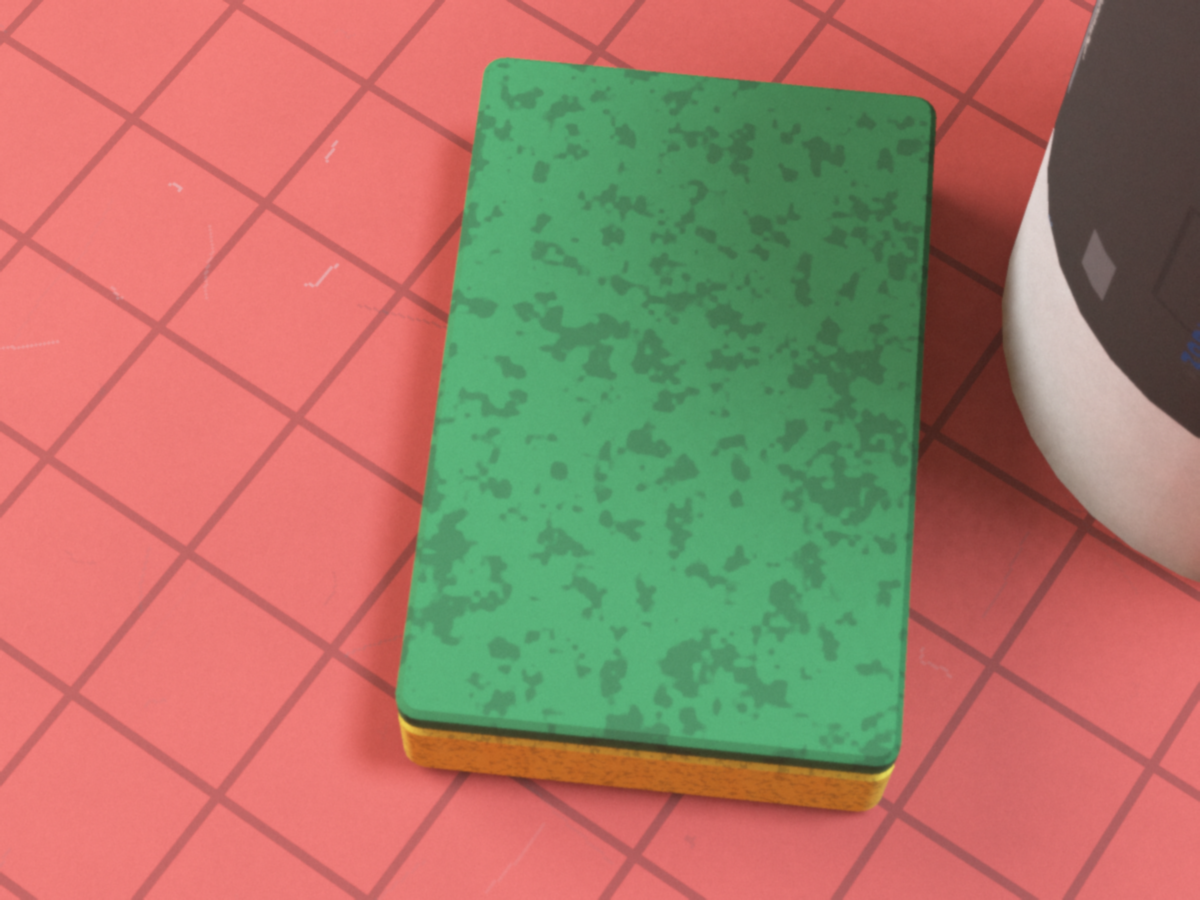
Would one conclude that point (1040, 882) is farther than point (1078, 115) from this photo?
Yes

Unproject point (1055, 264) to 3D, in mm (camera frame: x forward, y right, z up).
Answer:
(355, 63, 26)

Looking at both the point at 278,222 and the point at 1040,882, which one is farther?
the point at 278,222

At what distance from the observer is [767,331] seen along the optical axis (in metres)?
0.366

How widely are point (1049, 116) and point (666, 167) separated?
0.233 ft

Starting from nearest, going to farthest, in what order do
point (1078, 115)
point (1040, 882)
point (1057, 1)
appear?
point (1078, 115) < point (1040, 882) < point (1057, 1)

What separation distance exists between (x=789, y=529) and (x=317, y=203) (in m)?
0.098

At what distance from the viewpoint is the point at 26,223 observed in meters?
0.399

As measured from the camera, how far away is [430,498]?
0.354 metres

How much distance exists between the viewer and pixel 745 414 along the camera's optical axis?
1.182 ft

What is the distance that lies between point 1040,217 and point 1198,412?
0.135 ft

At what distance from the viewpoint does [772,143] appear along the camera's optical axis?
37.8 centimetres

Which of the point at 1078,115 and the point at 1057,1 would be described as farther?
the point at 1057,1

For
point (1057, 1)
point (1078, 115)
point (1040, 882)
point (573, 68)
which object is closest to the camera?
point (1078, 115)

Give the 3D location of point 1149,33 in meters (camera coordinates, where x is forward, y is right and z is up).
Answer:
(0.300, 0.064, 0.048)

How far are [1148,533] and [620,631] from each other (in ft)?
0.268

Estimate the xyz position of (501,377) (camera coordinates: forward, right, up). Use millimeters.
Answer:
(362, -14, 10)

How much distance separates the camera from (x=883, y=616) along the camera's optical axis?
348 mm

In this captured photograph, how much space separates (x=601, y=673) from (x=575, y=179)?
7.6cm

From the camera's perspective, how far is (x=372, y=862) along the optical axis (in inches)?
14.10

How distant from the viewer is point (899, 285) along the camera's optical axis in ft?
1.211

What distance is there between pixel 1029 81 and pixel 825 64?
33mm

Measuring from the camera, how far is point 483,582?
34.9 centimetres
